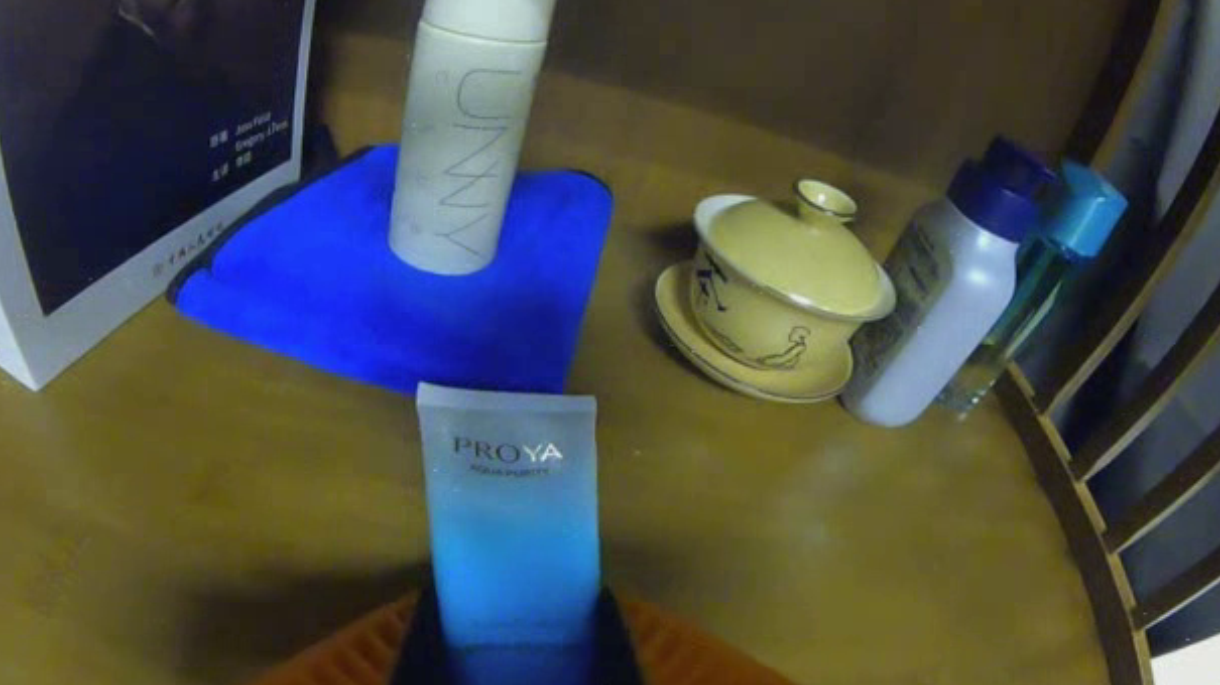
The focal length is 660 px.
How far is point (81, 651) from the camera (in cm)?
11.1
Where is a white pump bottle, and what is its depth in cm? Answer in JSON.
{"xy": [484, 27], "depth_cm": 17.6}
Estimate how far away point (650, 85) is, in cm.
27.7
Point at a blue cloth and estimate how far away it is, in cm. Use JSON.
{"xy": [305, 289], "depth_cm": 20.8}
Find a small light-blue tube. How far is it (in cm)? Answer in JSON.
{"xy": [521, 621], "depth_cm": 12.1}
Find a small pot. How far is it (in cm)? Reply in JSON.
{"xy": [789, 283], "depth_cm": 19.5}
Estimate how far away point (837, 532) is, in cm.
18.5
